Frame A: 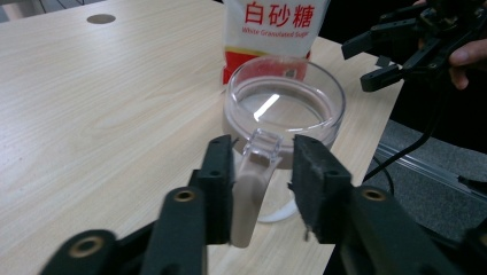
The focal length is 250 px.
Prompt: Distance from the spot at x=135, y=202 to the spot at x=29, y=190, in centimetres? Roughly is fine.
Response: Approx. 9 cm

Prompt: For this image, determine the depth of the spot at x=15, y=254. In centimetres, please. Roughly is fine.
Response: Approx. 18 cm

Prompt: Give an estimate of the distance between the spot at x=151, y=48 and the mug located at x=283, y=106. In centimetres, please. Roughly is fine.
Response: Approx. 31 cm

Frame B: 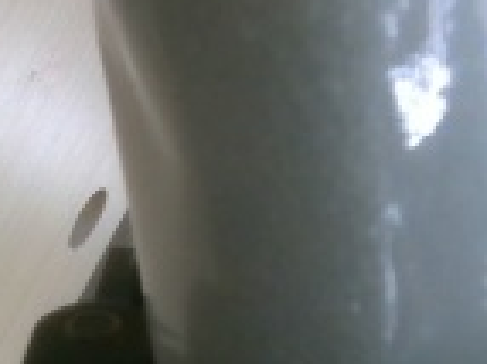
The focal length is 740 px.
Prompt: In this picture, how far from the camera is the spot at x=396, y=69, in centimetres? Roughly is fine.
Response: Approx. 6 cm

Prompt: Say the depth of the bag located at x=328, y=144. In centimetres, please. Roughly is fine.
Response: Approx. 6 cm

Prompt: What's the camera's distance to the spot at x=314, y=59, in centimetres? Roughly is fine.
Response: Approx. 6 cm

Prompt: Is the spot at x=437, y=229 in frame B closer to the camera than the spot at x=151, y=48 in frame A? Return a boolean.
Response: True

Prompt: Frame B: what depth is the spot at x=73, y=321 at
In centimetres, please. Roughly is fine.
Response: Approx. 8 cm

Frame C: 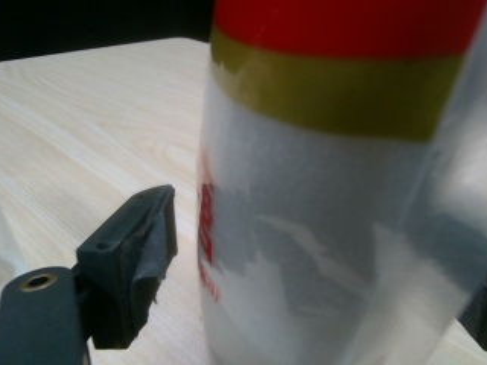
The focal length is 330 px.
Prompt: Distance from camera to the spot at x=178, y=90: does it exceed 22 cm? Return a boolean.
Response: True

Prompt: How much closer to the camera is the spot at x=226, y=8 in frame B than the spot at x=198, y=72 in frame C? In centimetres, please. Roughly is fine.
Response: 44 cm

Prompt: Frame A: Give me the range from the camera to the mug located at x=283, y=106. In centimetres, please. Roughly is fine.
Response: Approx. 18 cm

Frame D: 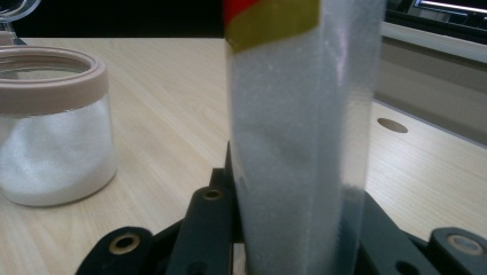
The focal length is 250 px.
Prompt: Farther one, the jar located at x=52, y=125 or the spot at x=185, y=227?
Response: The jar located at x=52, y=125

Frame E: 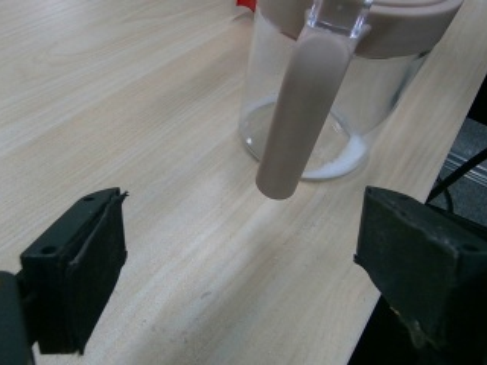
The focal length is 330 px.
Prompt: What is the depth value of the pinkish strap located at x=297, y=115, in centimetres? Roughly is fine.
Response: Approx. 12 cm

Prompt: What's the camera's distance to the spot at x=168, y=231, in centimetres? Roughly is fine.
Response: Approx. 16 cm

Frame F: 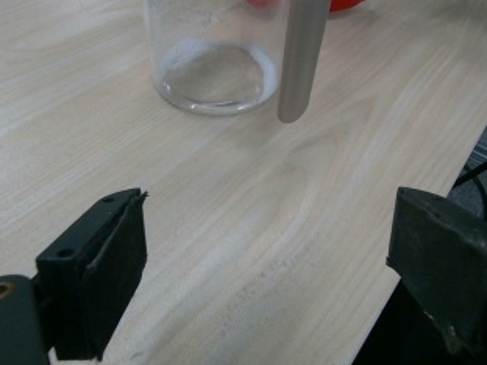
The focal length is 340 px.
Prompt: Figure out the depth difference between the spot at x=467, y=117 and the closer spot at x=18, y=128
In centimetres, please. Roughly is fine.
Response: Approx. 3 cm

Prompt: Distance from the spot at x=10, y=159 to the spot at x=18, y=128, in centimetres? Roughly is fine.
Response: Approx. 2 cm

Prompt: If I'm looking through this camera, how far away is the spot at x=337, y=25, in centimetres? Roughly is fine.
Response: Approx. 27 cm

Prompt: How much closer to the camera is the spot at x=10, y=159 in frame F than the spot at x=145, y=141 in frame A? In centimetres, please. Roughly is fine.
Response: 10 cm

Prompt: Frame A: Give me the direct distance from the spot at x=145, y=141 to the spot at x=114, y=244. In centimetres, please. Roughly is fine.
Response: Approx. 22 cm

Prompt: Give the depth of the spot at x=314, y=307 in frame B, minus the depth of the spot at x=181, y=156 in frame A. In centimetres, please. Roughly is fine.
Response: -19 cm

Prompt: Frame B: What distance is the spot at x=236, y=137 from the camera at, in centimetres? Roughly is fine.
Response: Approx. 6 cm

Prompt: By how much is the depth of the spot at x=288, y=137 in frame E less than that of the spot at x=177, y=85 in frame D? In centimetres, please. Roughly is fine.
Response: 28 cm

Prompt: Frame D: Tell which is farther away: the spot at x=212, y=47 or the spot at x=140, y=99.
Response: The spot at x=212, y=47

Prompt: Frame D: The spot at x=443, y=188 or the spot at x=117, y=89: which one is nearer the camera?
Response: The spot at x=443, y=188

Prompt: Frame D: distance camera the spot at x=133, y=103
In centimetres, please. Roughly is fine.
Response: Approx. 33 cm

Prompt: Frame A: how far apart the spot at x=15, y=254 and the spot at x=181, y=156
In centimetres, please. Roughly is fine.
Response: Approx. 14 cm

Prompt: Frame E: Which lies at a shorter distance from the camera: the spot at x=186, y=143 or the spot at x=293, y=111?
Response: The spot at x=293, y=111

